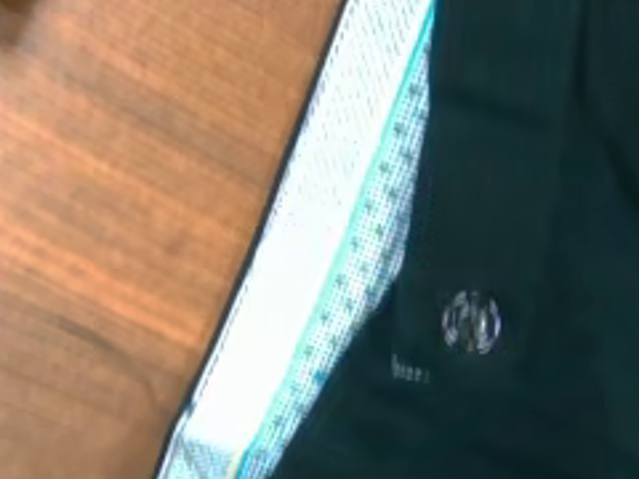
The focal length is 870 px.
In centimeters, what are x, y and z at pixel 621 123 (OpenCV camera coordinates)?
(7.9, -3.0, 23.6)

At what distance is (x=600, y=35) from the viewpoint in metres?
0.233

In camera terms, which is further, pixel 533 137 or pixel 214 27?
pixel 533 137

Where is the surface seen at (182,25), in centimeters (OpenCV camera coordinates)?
(-3.3, -5.0, 20.9)

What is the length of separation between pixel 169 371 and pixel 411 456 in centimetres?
7.0

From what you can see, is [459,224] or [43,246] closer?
[43,246]

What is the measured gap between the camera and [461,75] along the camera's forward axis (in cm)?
22.5

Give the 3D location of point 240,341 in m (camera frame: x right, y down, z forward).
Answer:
(-0.021, 0.027, 0.221)

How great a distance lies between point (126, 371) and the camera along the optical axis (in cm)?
21.5

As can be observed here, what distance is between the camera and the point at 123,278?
213mm

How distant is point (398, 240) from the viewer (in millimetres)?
226

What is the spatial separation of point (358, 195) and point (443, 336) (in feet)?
0.144

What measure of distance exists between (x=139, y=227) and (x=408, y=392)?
0.083 m

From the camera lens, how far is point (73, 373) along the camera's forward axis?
21.2 centimetres

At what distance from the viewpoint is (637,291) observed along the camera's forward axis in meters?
0.243

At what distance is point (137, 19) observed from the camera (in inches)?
8.13

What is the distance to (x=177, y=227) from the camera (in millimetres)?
214

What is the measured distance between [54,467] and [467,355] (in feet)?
0.368

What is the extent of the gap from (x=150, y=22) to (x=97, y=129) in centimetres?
2.8

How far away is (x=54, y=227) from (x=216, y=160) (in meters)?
0.043
